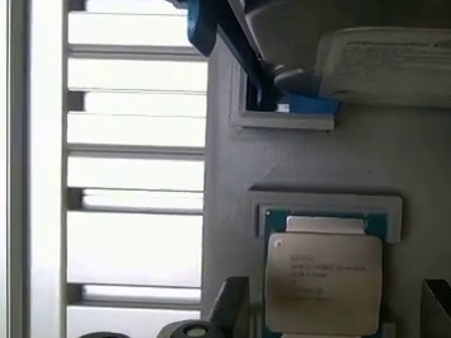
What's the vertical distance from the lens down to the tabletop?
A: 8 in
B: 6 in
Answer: A: 8 in
